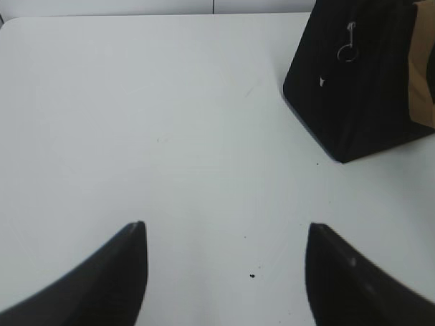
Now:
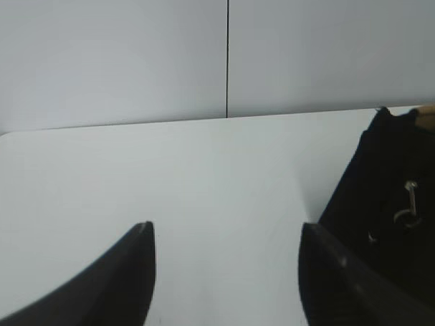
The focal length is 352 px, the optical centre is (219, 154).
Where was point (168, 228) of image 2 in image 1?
[163, 87]
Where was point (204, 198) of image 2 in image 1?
[193, 69]
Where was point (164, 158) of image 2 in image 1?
[158, 41]
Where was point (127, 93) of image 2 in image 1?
out of view
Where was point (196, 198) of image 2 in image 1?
[186, 68]
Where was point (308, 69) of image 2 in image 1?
out of view
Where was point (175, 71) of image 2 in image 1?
out of view
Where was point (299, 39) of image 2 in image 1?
out of view
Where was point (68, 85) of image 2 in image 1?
out of view
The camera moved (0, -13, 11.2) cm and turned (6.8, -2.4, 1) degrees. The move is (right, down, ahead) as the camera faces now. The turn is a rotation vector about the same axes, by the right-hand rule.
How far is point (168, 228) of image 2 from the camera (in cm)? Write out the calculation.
Same point in image 1: (163, 87)
Lens distortion: small
Without the rotation = (163, 87) rotated by (-6.8, 2.4, -1) degrees = (178, 131)
Disparity in y = 131 - 228 = -97 px
Pixels from centre = 131 - 154 = -23 px
Depth = (focal length * move down - pixels from centre * move ahead) / disparity = (352 * (-13) - (-23) * 11.2) / (-97) = (-4576 - (-257.6)) / (-97) = -4318.4 / (-97) = 44.5 cm
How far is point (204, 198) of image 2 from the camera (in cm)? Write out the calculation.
Same point in image 1: (193, 69)
Lens distortion: small
Without the rotation = (193, 69) rotated by (-6.8, 2.4, -1) degrees = (207, 113)
Disparity in y = 113 - 198 = -85 px
Pixels from centre = 113 - 154 = -41 px
Depth = (focal length * move down - pixels from centre * move ahead) / disparity = (352 * (-13) - (-41) * 11.2) / (-85) = (-4576 - (-459.2)) / (-85) = -4116.8 / (-85) = 48.4 cm
